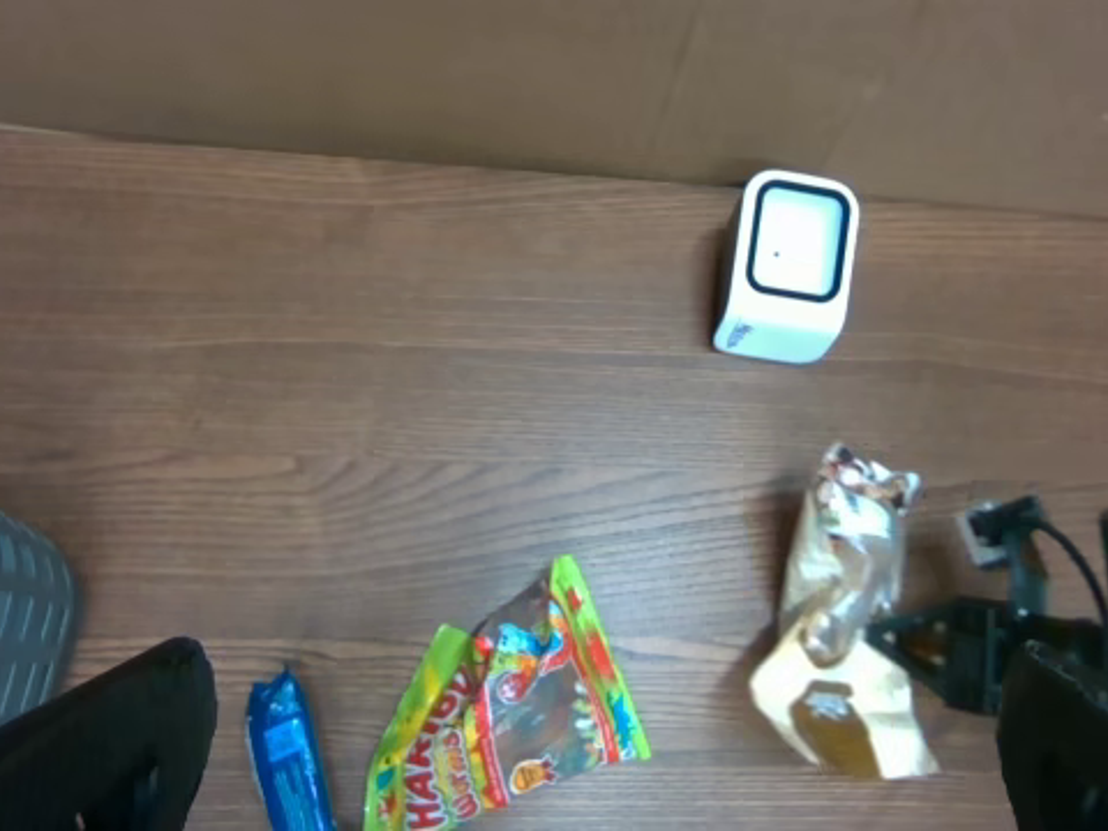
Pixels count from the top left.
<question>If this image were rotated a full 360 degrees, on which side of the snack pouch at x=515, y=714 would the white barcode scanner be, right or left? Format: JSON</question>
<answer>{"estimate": "right"}</answer>
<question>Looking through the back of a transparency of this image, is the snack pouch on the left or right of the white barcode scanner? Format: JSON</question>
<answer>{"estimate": "right"}</answer>
